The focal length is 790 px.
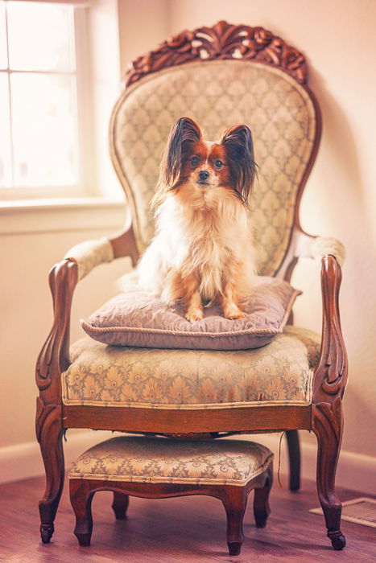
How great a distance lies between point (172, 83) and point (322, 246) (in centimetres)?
88

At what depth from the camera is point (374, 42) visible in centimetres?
266

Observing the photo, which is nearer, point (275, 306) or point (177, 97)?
point (275, 306)

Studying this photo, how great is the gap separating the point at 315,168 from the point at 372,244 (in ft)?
1.26

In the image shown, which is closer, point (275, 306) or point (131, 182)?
point (275, 306)

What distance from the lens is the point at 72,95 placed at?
11.0 ft

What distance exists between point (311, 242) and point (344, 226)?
0.26m

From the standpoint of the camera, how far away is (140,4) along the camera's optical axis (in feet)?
10.5

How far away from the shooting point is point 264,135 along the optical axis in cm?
278

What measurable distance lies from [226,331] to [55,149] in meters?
1.51

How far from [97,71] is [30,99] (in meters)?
0.31

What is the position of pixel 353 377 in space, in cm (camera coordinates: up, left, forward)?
(-35, -61, 289)

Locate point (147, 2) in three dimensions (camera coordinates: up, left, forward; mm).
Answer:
(1144, 165, 3213)

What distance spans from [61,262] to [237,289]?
0.54 m

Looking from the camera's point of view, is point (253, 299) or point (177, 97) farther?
point (177, 97)

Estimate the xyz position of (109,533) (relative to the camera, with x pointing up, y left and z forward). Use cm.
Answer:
(-78, 25, 244)

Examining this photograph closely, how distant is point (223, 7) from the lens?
3098 mm

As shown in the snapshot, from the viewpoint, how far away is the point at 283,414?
2174mm

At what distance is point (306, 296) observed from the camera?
9.94 ft

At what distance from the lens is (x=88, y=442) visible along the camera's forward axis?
3.21 m

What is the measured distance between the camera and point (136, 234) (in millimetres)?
2889
